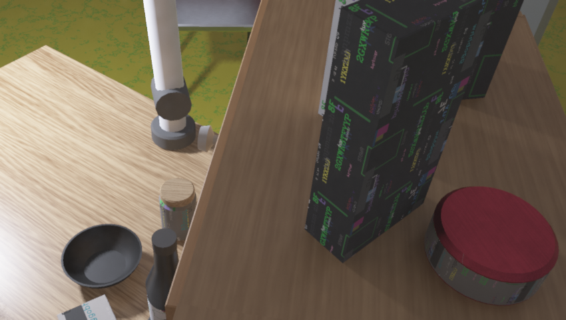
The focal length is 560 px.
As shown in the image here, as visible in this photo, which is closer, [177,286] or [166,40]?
[177,286]

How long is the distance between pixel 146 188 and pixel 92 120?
237mm

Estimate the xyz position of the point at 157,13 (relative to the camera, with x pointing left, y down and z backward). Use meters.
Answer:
(0.210, -0.245, -0.940)

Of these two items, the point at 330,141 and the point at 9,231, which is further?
the point at 9,231

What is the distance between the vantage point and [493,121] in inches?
20.87

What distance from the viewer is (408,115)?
329 millimetres

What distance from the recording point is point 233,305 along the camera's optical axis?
0.364 metres

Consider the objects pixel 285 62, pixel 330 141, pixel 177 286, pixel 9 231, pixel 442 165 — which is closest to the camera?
pixel 330 141

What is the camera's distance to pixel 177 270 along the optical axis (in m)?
0.400

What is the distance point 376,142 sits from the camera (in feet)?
1.050

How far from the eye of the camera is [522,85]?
579 mm

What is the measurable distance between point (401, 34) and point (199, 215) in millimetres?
230

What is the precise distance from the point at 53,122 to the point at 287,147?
84.0 cm

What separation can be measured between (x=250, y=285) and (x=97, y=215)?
69.2 cm

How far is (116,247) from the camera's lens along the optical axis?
0.940 m

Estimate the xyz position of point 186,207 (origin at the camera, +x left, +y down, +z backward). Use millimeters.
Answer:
(157, 77, -916)

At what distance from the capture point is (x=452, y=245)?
14.61 inches
